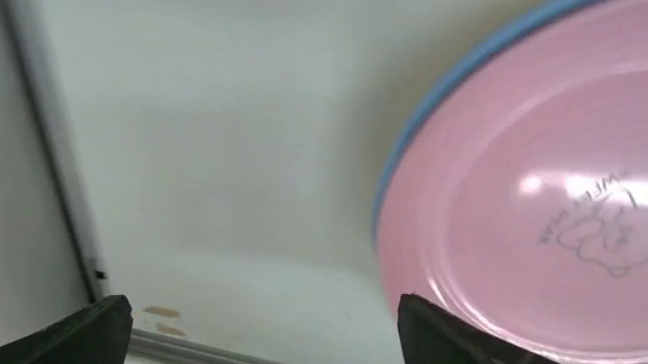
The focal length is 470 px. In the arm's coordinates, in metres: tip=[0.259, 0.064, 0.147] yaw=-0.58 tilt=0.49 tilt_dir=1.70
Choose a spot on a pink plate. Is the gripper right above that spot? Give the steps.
Pink plate: pixel (521, 221)
Going straight down, the gripper lands at: (345, 167)
Offset right in the image ≈ 0.089 m
Offset up in the image ≈ -0.013 m
Image right, in the arm's axes = (cos(yaw), sin(yaw)) = (cos(-0.58), sin(-0.58)) = (0.836, -0.548)
Image up, in the arm's axes = (-sin(yaw), cos(yaw)) = (0.548, 0.836)
Move = offset right * image right + offset up * image up = 0.089 * (0.836, -0.548) + (-0.013) * (0.548, 0.836) = (0.067, -0.060) m
Goal = tip + move = (0.259, 0.064) + (0.067, -0.060) = (0.326, 0.004) m
Length of the move = sqrt(0.067^2 + (-0.060)^2) = 0.090 m
Lined up (within 0.02 m)? 0.090 >= 0.02, so no
